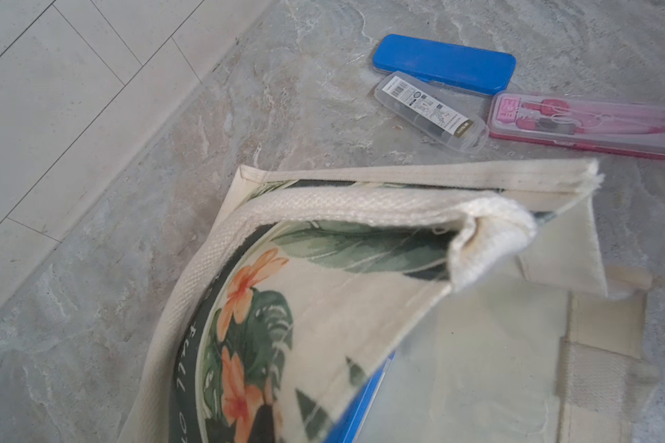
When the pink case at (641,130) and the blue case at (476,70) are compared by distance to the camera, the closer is the pink case.
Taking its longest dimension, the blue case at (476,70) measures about 16 cm.
